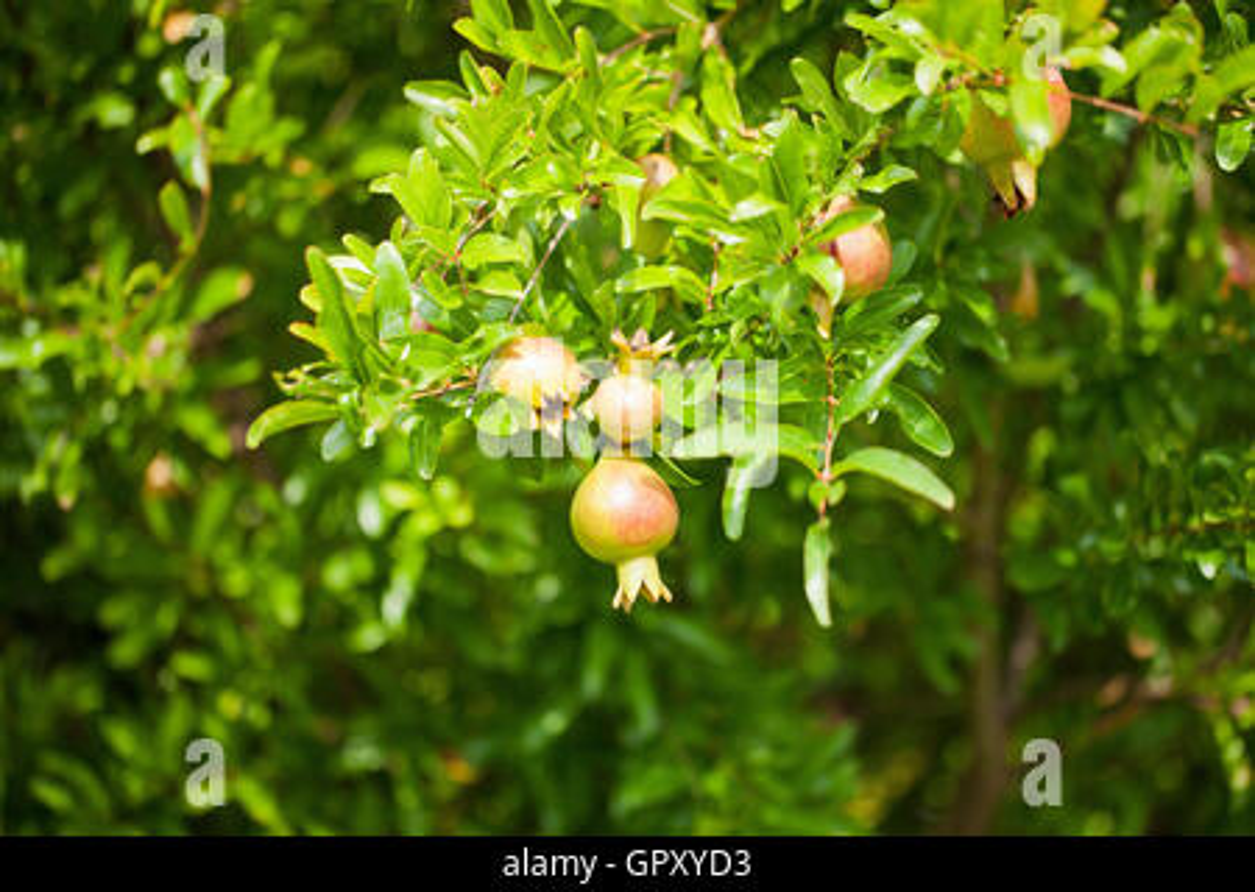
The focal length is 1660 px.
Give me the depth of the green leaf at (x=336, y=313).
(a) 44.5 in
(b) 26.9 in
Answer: b
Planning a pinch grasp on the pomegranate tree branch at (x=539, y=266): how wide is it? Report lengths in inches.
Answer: 0.1 in.
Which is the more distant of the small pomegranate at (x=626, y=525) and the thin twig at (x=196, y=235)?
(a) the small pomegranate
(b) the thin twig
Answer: b
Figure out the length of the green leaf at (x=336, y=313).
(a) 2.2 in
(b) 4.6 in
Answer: a
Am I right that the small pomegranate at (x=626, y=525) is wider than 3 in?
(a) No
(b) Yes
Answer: a
